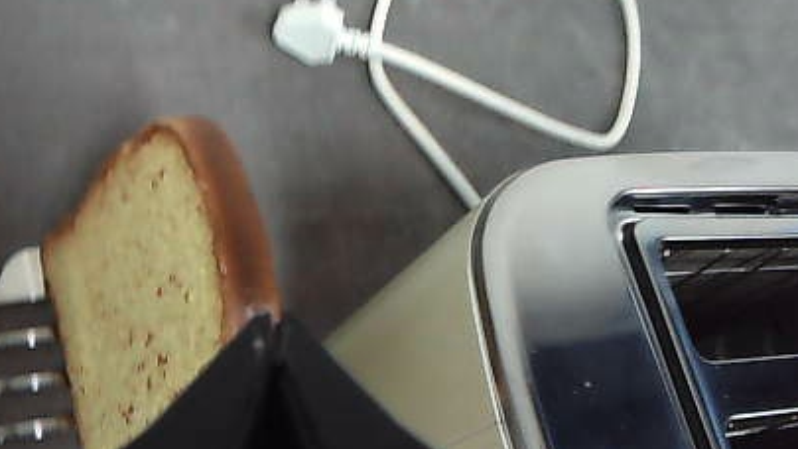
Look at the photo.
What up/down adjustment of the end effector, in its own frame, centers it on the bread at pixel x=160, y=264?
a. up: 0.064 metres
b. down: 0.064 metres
b
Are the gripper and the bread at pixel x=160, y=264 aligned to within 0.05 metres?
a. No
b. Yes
a
